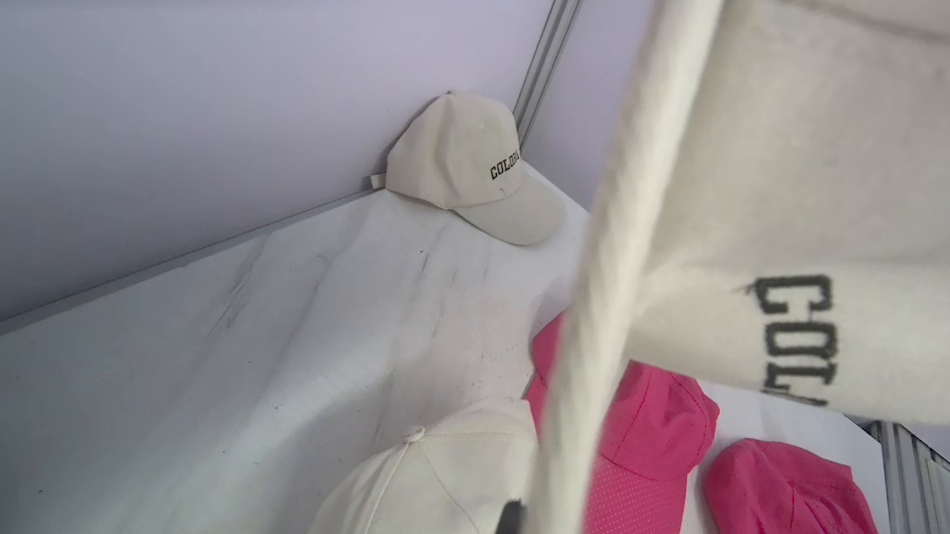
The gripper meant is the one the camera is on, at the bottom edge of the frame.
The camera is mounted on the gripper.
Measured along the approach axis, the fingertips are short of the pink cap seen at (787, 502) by 22.8 cm.
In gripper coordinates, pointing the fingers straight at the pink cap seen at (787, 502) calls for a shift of 24.2 cm right and 29.1 cm down.
